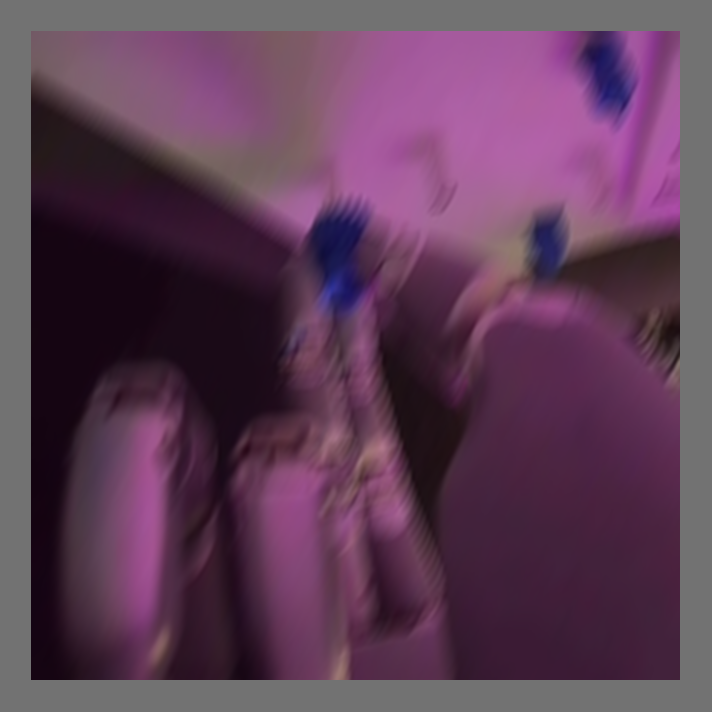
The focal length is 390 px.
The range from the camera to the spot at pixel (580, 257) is 251 mm.
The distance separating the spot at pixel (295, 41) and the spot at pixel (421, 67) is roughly 38 mm.
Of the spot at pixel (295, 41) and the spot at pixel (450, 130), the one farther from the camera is the spot at pixel (450, 130).
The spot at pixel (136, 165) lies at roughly 127 mm from the camera.
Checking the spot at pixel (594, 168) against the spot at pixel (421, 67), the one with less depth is the spot at pixel (421, 67).
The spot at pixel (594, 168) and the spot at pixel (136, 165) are 184 mm apart.
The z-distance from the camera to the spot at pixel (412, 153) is 141 mm.
